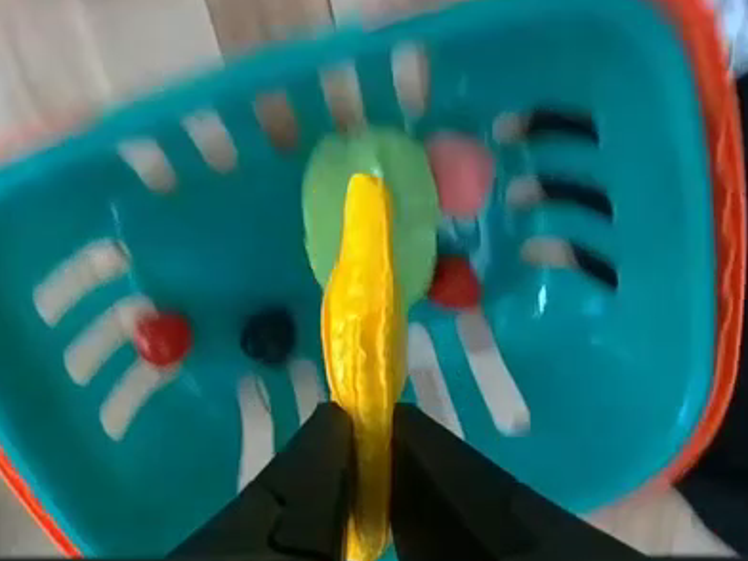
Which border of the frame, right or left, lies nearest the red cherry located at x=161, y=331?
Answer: left
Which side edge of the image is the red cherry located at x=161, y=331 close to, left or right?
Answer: left
